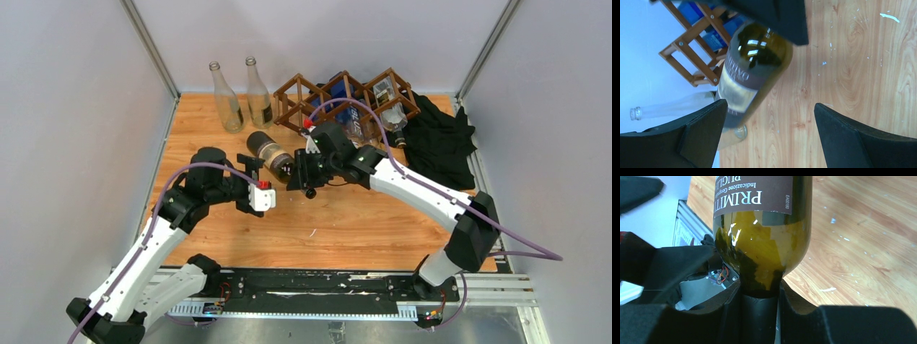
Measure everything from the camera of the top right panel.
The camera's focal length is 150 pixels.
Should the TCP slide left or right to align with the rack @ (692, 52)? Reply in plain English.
In the photo, the rack @ (692, 52) is found to the left of the gripper.
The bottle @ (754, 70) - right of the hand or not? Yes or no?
no
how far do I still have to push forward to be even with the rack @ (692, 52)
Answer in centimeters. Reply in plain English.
Ignoring sideways offset, the rack @ (692, 52) is ahead of the fingertips along the tool axis by 17.4 centimeters.
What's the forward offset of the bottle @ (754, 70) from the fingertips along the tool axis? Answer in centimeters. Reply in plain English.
The along-axis distance from the fingertips to the bottle @ (754, 70) works out to 3.7 centimeters.
